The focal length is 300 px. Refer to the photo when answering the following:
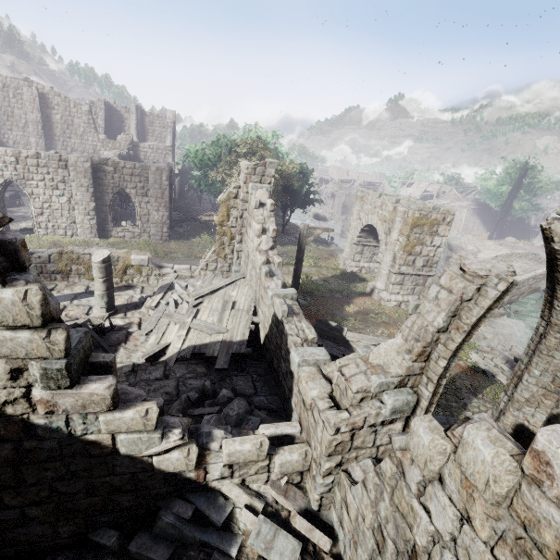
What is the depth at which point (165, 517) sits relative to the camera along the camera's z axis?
432cm

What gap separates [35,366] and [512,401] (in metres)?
8.33

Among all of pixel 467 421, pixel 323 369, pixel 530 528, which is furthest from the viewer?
pixel 323 369

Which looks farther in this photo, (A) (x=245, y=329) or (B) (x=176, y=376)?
(A) (x=245, y=329)

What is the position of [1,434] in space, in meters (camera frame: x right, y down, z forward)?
(-3.19, 1.77, 3.45)

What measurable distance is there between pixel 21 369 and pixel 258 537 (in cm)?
378

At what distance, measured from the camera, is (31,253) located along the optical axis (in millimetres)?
11687

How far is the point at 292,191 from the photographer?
1263 inches

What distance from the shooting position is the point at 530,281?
22.3 metres

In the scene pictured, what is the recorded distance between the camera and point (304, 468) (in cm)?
495

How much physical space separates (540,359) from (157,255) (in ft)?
68.2

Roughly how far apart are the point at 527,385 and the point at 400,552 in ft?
15.4

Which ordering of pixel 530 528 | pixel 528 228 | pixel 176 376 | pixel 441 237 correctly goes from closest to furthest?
pixel 530 528
pixel 176 376
pixel 441 237
pixel 528 228

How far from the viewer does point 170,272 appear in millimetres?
13140

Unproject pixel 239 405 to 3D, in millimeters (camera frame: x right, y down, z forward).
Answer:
(-888, 2757, 6540)

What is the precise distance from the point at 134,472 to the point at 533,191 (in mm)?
59347

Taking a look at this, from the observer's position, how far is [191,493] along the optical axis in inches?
183

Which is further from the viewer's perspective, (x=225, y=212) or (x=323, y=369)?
(x=225, y=212)

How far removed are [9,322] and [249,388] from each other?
6037mm

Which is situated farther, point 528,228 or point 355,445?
point 528,228

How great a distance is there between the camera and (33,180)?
2022cm

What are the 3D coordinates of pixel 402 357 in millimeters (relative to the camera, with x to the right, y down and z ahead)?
(1906, 1209, 4615)

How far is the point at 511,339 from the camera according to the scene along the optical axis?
1798cm
